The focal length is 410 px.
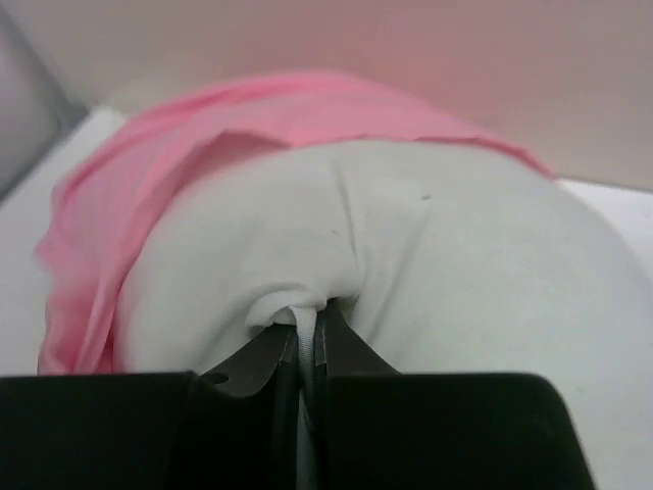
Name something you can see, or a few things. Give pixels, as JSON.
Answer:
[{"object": "white pillow", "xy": [459, 255]}]

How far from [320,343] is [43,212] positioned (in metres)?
0.546

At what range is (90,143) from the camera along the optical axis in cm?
58.2

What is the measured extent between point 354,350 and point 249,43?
1.574 ft

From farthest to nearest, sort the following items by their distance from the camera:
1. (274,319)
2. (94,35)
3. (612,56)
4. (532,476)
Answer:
(94,35) → (612,56) → (274,319) → (532,476)

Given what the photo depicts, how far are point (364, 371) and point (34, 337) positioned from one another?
0.441m

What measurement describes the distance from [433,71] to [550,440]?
45.9cm

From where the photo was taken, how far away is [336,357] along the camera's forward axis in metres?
0.085

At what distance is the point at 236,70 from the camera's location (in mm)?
515

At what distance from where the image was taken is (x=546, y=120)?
431 millimetres

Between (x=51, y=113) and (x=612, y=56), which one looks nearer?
(x=612, y=56)

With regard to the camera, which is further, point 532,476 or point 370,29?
point 370,29

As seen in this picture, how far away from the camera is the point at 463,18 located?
381 mm

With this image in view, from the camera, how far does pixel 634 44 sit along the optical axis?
35.3 centimetres

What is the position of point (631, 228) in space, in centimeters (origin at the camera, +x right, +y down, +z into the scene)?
(31.7, -1.9, 41.6)

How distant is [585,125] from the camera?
16.52 inches

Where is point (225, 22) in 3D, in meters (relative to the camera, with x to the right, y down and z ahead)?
(-0.119, -0.261, 0.467)

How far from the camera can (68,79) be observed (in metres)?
0.634
